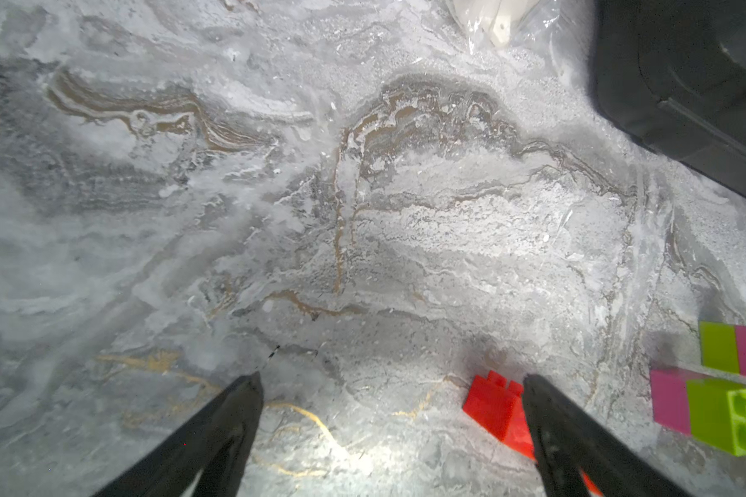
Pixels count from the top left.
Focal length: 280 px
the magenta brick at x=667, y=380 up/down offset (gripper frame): Down: 75 millimeters
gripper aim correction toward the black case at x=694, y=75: Right: 169 millimeters / up: 92 millimeters
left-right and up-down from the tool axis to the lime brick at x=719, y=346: Right: 238 millimeters / down: 71 millimeters
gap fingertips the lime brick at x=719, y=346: 262 millimeters
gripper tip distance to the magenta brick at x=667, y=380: 206 millimeters
